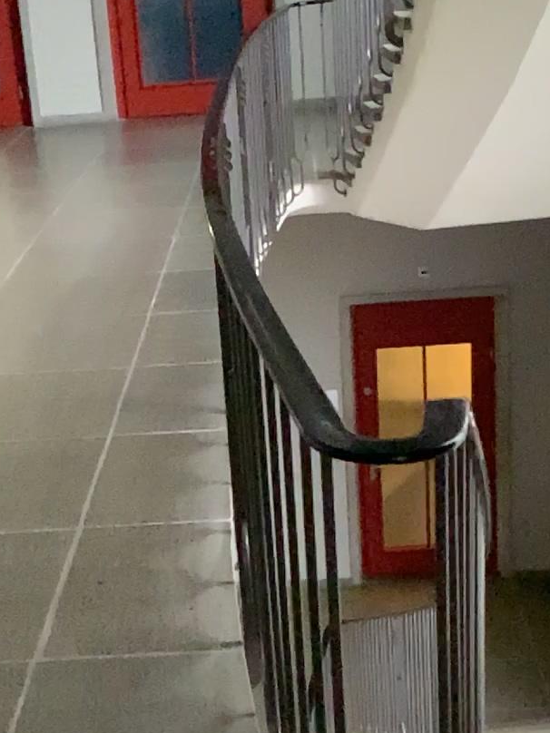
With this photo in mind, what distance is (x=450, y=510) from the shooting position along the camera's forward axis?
1.74 m

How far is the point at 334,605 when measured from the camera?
1.62 meters

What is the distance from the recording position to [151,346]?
4.98 meters

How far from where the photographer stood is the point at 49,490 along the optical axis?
3.84 m

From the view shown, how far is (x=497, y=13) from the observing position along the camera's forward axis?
5069 mm

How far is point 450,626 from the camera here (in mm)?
1771

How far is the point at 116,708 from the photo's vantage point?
2.78 metres

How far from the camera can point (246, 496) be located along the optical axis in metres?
2.49
